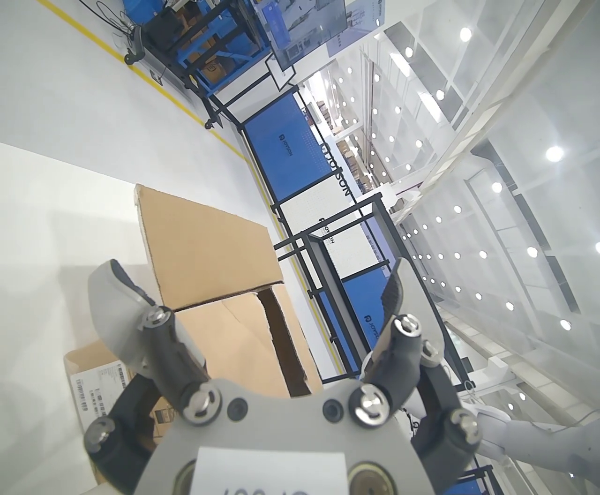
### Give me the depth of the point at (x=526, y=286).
166.7 in

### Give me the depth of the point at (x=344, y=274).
120.9 in

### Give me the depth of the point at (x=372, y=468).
1.8 in

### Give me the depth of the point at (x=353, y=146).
198.6 in

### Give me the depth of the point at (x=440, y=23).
136.0 in

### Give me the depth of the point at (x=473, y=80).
137.4 in

